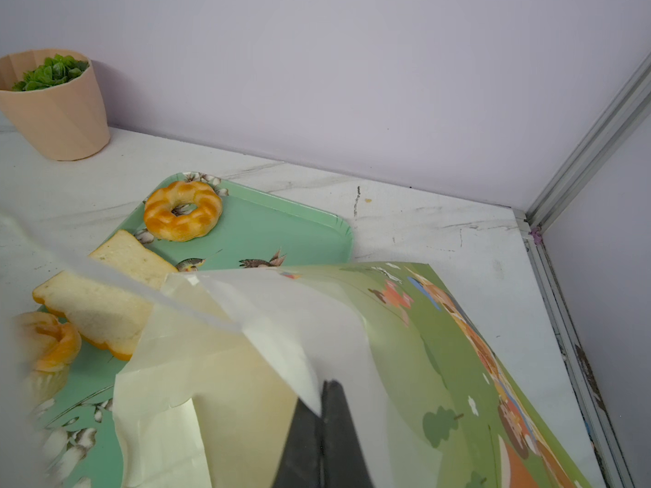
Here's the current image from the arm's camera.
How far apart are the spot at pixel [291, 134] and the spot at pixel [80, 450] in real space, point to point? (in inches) Roughly 18.5 inches in a straight line.
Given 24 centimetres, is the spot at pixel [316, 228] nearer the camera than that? Nope.
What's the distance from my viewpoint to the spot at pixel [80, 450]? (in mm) Around 279 millimetres.
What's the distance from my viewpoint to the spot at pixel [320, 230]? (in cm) 46.5 centimetres from the camera.
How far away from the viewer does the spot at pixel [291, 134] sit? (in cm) 54.4 centimetres, roughly.
